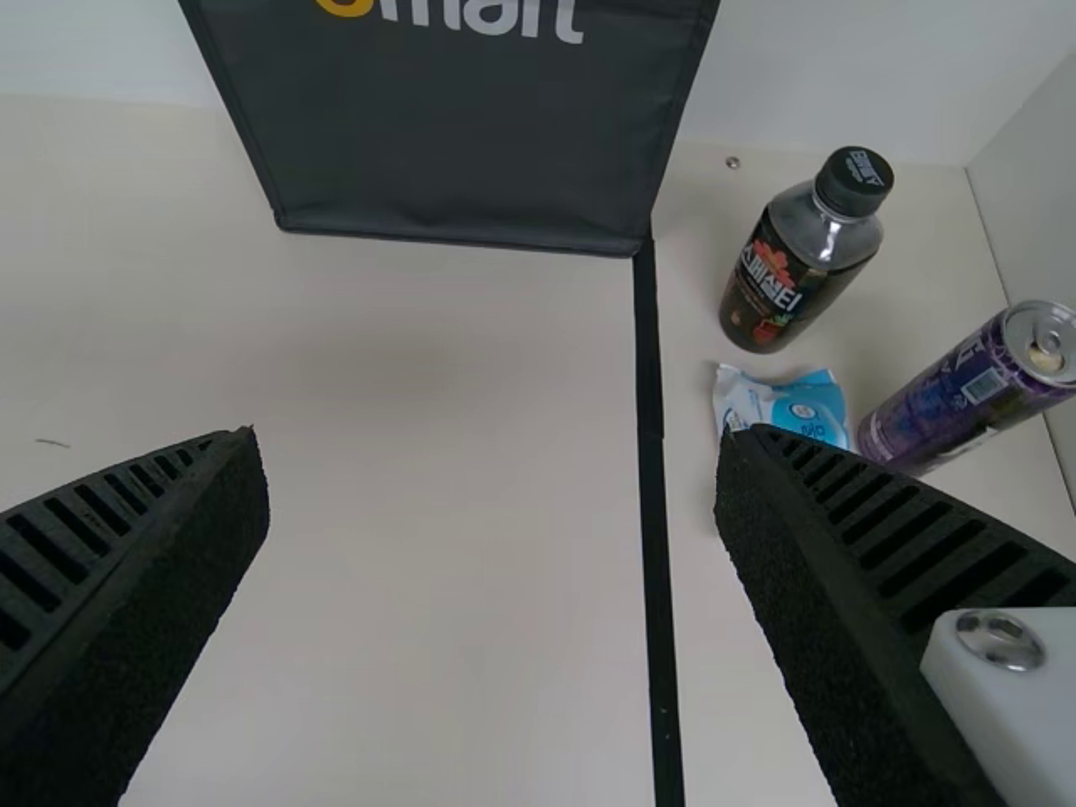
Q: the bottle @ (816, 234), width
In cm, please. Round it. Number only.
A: 7
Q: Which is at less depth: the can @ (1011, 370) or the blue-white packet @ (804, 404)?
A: can
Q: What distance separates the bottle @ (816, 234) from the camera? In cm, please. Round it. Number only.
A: 40
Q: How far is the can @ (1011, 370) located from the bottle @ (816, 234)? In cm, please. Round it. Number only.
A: 13
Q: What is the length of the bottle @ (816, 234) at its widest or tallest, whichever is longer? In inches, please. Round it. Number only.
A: 6
